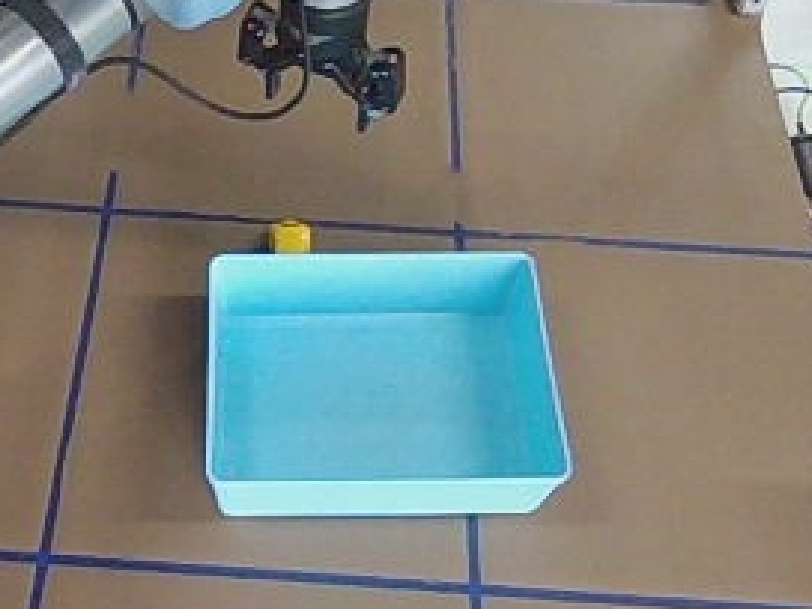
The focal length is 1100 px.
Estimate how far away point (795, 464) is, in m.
1.08
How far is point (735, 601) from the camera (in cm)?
100.4
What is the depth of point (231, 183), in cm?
126.8
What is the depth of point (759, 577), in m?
1.01
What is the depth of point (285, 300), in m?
1.16
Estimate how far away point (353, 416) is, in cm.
109.9
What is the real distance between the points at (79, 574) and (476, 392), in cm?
42.7
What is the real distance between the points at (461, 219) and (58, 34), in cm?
59.5
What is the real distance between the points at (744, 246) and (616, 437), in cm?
29.7
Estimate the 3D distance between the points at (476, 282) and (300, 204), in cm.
23.0
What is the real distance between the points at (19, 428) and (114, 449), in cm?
9.9
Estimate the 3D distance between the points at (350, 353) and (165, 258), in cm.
23.4
